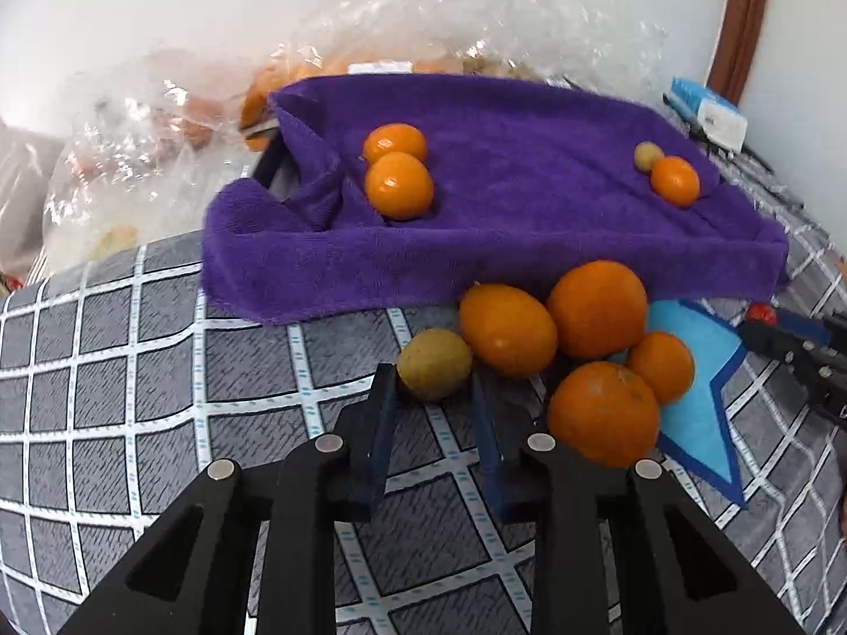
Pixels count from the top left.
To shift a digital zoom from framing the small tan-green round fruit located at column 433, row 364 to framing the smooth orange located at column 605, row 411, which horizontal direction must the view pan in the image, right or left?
right

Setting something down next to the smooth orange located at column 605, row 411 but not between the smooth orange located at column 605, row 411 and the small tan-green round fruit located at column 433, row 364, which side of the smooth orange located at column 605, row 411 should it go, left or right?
right

